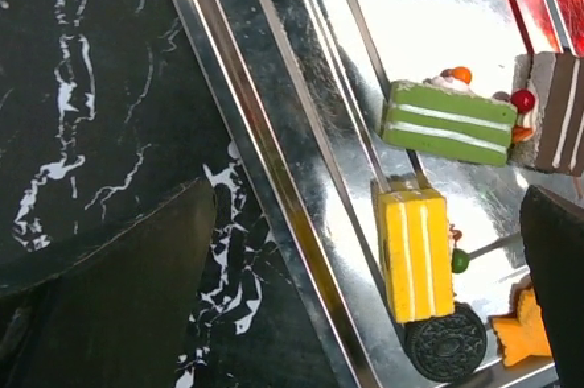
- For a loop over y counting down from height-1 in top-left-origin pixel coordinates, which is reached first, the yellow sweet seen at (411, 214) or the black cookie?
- the black cookie
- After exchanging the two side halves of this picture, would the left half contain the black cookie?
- yes
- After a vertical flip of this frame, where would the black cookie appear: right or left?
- right
